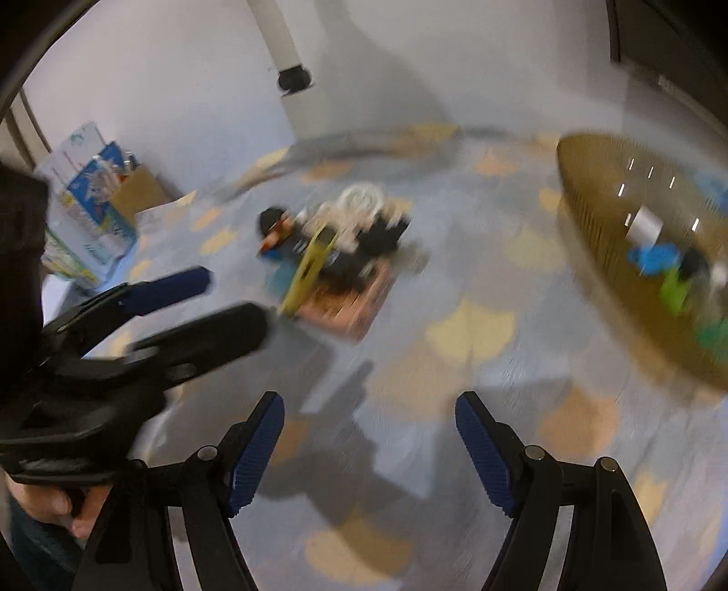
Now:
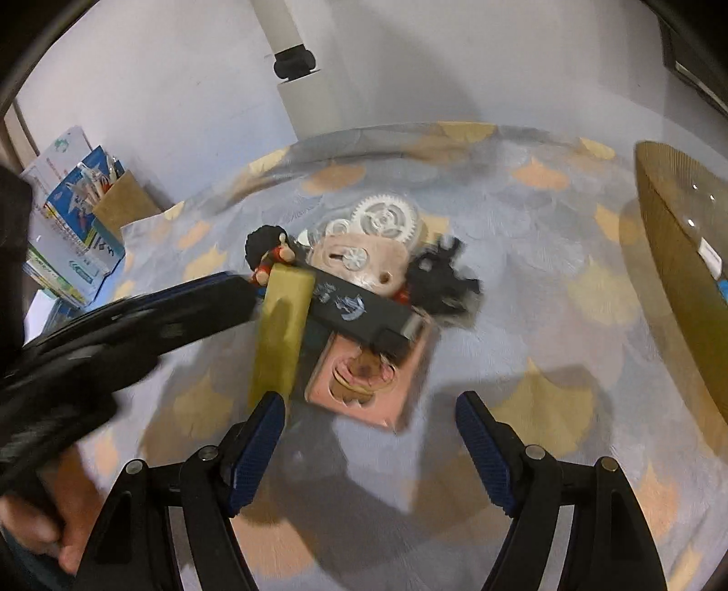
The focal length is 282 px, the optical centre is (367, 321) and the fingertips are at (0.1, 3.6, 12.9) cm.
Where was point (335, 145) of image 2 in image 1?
[327, 145]
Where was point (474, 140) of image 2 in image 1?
[440, 138]
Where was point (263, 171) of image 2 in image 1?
[267, 166]
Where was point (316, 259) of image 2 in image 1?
[310, 231]
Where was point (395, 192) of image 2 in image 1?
[372, 181]
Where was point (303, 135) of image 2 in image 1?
[301, 137]
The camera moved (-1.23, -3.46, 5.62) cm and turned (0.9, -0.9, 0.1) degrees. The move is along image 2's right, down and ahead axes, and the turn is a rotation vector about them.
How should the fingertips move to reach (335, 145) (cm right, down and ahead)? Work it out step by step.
Same point in image 1: (327, 145)
Lens distortion: too large to triangulate
Depth by eye ≈ 20.9 cm
Right of the camera ≈ -2.8 cm
Down from the camera ≈ -15.3 cm
From the fingertips = (right, down, depth) − fingertips = (-2.8, -15.3, 20.9) − (0.1, 3.6, 12.9) = (-2.9, -18.9, 8.0) cm
Would the fingertips close on that exact spot? no
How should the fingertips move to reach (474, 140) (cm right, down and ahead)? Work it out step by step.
Same point in image 1: (440, 138)
Lens distortion: too large to triangulate
Depth by eye ≈ 20.5 cm
Right of the camera ≈ 9.9 cm
Down from the camera ≈ -16.6 cm
From the fingertips = (right, down, depth) − fingertips = (9.9, -16.6, 20.5) − (0.1, 3.6, 12.9) = (9.8, -20.2, 7.6) cm
Would the fingertips close on that exact spot? no
